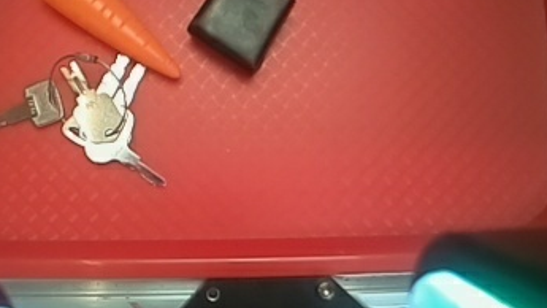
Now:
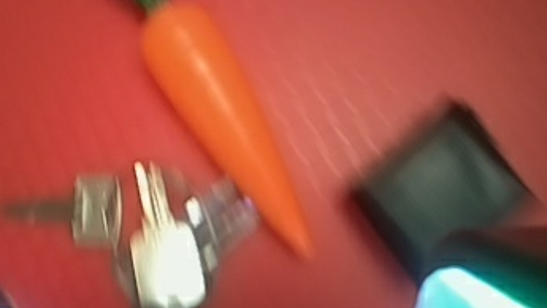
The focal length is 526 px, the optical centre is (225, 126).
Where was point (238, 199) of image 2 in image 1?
[131, 59]
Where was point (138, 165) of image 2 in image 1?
[61, 66]
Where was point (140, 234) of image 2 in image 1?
[77, 105]
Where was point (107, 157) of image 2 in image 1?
[39, 69]
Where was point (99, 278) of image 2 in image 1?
[60, 142]
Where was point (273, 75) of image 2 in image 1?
out of view
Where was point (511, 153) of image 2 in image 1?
out of view
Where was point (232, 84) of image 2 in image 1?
out of view
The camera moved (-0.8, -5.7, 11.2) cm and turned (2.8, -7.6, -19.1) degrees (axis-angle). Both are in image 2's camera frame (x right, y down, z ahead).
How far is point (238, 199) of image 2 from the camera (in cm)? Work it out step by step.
Same point in image 1: (131, 59)
Lens distortion: small
Without the rotation = (131, 59) rotated by (-2.8, 7.6, 19.1) degrees = (223, 70)
Shift in y = 70 - 199 = -129 px
Pixels from centre = 70 - 126 = -56 px
Depth = (focal length · move down - pixels from centre · move ahead) / shift = (526 · (-5.7) - (-56) · 11.2) / (-129) = (-2998.2 - (-627.2)) / (-129) = -2371 / (-129) = 18.4 cm
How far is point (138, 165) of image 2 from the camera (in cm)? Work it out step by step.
Same point in image 1: (61, 66)
Lens distortion: small
Without the rotation = (61, 66) rotated by (-2.8, 7.6, 19.1) degrees = (158, 56)
Shift in y = 56 - 165 = -109 px
Pixels from centre = 56 - 126 = -70 px
Depth = (focal length · move down - pixels from centre · move ahead) / shift = (526 · (-5.7) - (-70) · 11.2) / (-109) = (-2998.2 - (-784)) / (-109) = -2214.2 / (-109) = 20.3 cm
